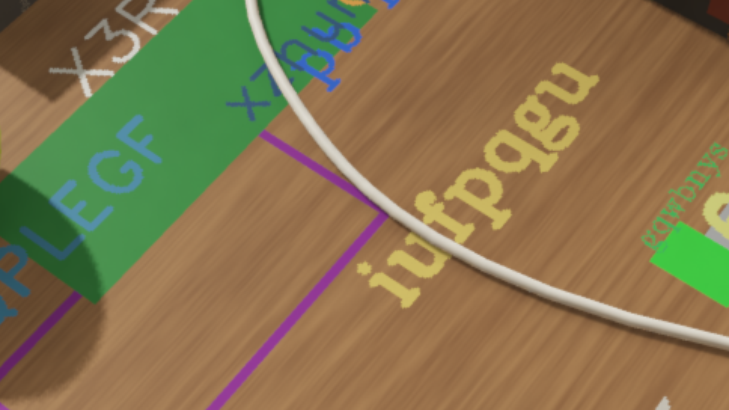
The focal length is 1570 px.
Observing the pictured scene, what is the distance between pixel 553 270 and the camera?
537mm

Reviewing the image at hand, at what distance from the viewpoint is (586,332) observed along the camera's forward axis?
0.524 meters

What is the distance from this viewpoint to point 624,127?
0.570 m

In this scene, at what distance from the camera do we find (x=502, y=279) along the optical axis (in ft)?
1.749

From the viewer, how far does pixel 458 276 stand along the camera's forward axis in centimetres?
53.5
